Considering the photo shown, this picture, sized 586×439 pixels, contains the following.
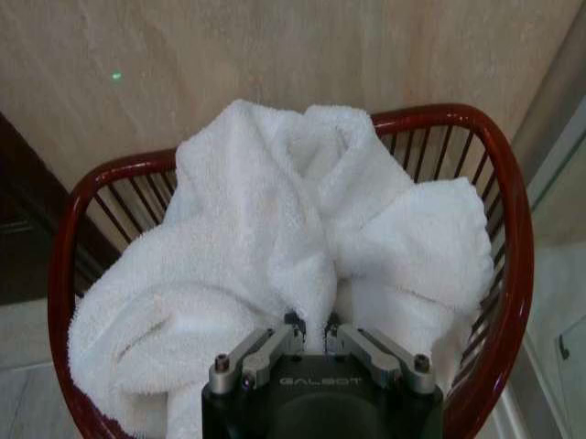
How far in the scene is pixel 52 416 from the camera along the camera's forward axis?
0.528m

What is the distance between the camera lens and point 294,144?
8.76 inches

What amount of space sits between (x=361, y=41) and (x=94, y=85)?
0.674 feet

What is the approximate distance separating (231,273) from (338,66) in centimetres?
14.6

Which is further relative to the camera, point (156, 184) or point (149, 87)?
point (156, 184)

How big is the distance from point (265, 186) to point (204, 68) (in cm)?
8.8

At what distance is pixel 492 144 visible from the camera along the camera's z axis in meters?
0.271

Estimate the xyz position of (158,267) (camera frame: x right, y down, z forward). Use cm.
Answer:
(-9.8, 2.4, 21.5)

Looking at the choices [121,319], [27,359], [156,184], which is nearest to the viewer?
[121,319]

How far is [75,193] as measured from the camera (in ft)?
0.908

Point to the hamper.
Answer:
(499, 191)

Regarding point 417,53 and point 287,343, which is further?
point 417,53

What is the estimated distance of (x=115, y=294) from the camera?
212mm

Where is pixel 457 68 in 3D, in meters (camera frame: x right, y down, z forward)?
(0.134, -0.096, 0.247)

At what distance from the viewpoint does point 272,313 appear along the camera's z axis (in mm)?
200

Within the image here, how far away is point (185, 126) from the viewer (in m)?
0.260

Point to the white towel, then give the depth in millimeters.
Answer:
[274,238], 205 millimeters

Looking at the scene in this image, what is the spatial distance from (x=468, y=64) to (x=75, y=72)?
307 mm

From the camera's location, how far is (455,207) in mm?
226
